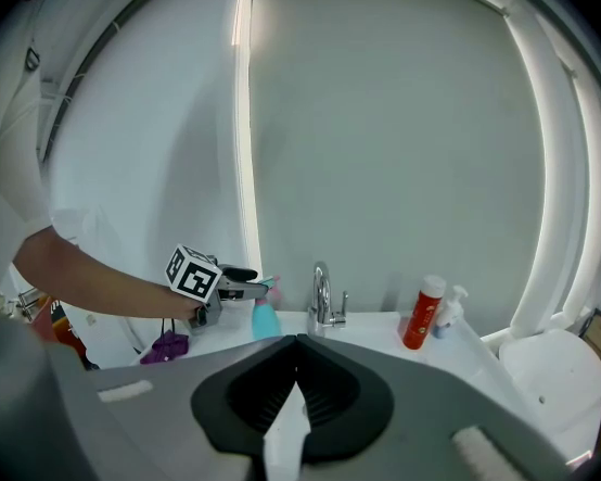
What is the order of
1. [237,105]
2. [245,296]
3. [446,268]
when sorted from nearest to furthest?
[245,296], [237,105], [446,268]

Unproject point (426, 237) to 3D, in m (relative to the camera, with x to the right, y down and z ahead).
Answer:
(0.457, -0.019, 0.515)

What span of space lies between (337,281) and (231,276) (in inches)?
15.55

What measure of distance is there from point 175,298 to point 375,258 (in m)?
0.590

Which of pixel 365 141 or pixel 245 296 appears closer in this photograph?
pixel 245 296

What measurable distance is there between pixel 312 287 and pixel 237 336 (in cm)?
32.8

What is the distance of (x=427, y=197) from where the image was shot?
0.487m

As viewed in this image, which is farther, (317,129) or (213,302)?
(317,129)

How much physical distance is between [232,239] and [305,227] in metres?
0.248

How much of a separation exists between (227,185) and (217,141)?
0.132 m

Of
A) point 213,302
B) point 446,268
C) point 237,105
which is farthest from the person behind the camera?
point 446,268

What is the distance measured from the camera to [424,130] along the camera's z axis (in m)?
0.439

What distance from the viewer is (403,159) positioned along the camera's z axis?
47.6cm

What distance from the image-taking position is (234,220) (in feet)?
1.626

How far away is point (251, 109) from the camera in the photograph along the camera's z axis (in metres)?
0.514

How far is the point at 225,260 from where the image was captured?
495 millimetres

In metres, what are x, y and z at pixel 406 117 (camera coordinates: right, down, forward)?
(0.359, -0.424, 0.441)

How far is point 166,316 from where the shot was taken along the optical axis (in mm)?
224

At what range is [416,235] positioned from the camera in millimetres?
521

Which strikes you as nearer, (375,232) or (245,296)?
(245,296)

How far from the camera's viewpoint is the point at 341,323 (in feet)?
1.370

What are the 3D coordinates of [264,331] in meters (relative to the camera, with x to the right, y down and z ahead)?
(-0.085, 0.214, 0.348)

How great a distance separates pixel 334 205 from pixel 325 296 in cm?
35.0
